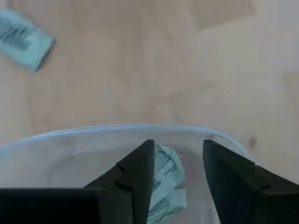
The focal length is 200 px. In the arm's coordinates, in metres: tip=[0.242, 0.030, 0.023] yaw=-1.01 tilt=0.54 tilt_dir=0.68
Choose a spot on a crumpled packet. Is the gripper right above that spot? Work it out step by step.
Crumpled packet: at (167, 177)
Spot straight below the gripper: (177, 147)
Error right in the picture ≈ -0.007 m
Error up in the picture ≈ -0.018 m
Picture right, in the arm's axes = (cos(yaw), sin(yaw)) = (cos(-1.01), sin(-1.01)) = (0.532, -0.847)
Picture up, in the arm's axes = (-sin(yaw), cos(yaw)) = (0.847, 0.532)
Move = error right · picture right + error up · picture up = -0.007 · (0.532, -0.847) + (-0.018) · (0.847, 0.532) = (-0.019, -0.004) m
Goal = tip + move = (0.242, 0.030) + (-0.019, -0.004) = (0.223, 0.026) m
Length of the move = √((-0.019)² + (-0.004)²) = 0.019 m
Lined up (within 0.02 m)? 0.019 < 0.02, so yes
